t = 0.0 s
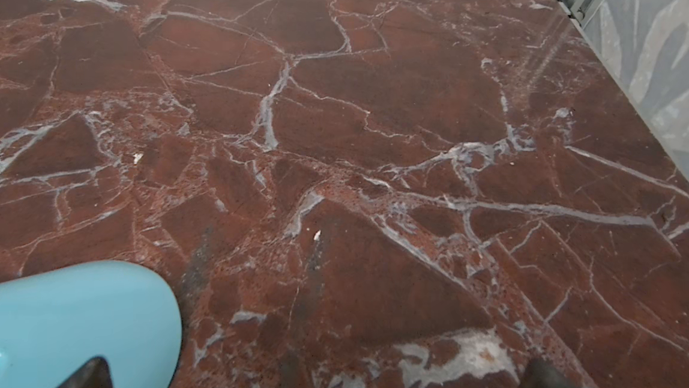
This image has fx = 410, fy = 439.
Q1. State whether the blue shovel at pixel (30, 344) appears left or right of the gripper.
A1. left

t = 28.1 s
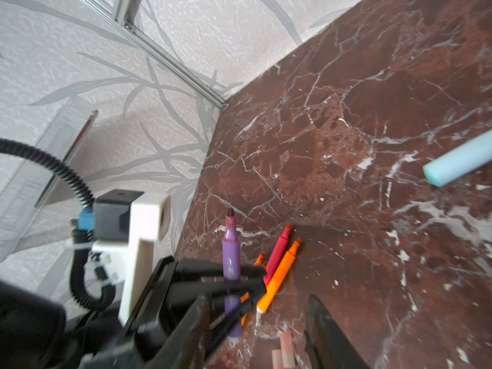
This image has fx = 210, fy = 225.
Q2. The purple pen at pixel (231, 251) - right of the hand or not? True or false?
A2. false

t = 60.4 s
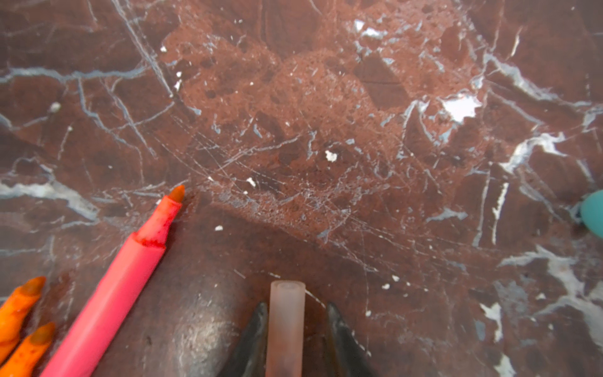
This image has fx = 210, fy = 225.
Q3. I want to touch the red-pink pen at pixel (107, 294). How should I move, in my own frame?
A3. 7.2 centimetres left, 1.6 centimetres up, 0.3 centimetres back

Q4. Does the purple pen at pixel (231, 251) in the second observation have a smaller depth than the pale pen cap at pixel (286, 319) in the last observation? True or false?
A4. false

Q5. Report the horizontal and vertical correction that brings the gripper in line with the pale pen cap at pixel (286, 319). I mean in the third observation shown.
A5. 0.2 centimetres left, 0.1 centimetres down

